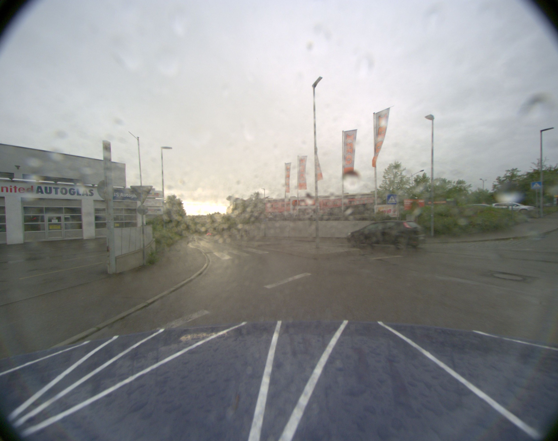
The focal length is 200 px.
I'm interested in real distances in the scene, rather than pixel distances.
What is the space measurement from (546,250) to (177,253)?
19798 millimetres

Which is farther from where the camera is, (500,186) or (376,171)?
(500,186)

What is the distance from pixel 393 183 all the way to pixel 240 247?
30.4 metres

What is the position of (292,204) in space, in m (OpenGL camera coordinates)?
(4.35, 6.40, -67.53)

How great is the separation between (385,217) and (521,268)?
9.20 meters

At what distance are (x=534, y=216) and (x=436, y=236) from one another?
1967cm

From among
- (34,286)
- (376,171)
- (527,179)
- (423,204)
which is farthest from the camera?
(527,179)

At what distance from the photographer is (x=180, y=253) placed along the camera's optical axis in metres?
14.0

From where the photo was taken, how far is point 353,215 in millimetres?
18278

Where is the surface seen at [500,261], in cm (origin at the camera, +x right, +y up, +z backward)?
(783, -136, -696)

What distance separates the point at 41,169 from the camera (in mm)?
24632

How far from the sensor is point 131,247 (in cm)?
721

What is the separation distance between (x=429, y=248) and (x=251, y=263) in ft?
25.3

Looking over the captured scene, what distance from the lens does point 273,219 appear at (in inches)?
1312

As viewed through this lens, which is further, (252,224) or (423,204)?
(252,224)

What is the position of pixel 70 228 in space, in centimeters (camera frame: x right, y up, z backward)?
(-1785, -50, -1670)

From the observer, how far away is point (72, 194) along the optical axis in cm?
1647

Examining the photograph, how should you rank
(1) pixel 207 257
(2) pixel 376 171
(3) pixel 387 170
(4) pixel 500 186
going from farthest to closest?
(4) pixel 500 186
(3) pixel 387 170
(2) pixel 376 171
(1) pixel 207 257

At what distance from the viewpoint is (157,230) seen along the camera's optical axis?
15579 millimetres

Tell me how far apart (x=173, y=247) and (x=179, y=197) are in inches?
2073

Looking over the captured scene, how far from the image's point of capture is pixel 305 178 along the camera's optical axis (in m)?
25.8

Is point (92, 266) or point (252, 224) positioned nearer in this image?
point (92, 266)

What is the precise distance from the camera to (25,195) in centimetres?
1482
